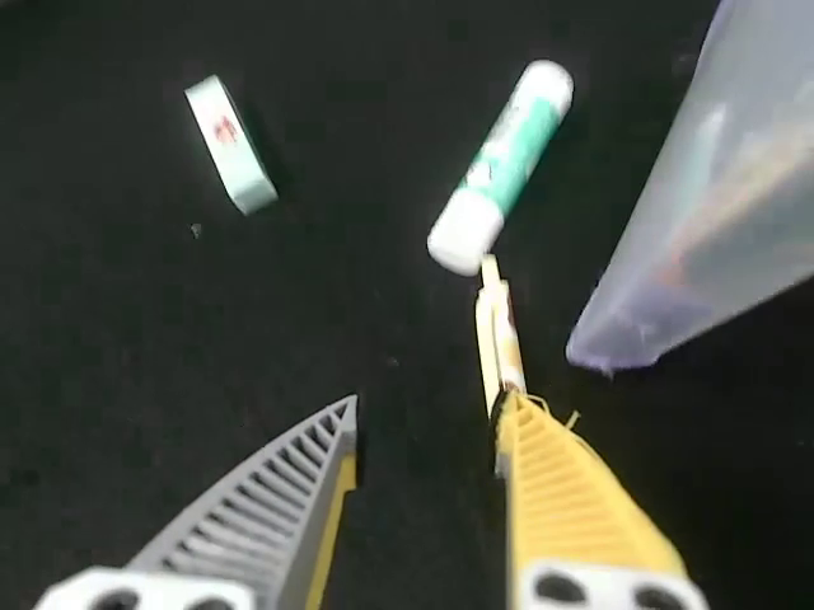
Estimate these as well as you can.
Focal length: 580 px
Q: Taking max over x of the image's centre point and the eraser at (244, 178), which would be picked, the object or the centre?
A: The centre
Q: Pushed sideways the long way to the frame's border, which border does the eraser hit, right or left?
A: Right
